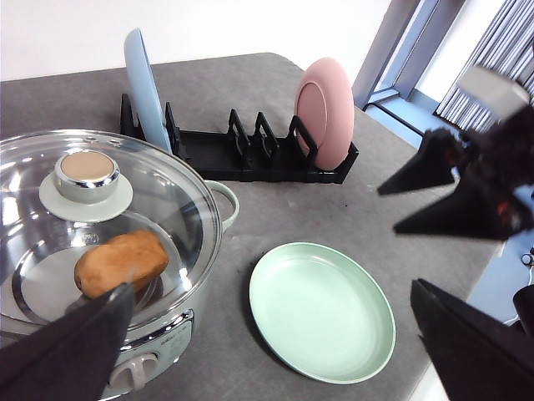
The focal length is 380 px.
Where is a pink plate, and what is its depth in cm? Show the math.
Pixel: (323, 100)
Endpoints: (324, 58), (324, 169)
Size in pixels = 169 - 58 = 111 px
Physical size ≈ 19.0 cm
Depth = focal length × physical size / size in pixels = 380 × 19.0 / 111 = 65.0 cm
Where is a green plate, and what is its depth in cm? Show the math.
Pixel: (323, 315)
Endpoints: (264, 255), (379, 370)
Size in pixels = √((379 - 264)² + (370 - 255)²) = 163 px
Physical size ≈ 20.3 cm
Depth = focal length × physical size / size in pixels = 380 × 20.3 / 163 = 47.3 cm
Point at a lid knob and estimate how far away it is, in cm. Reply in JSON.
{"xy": [86, 177], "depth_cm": 30.1}
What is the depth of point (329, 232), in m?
0.643
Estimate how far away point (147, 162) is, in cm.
42.8
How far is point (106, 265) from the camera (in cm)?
35.7
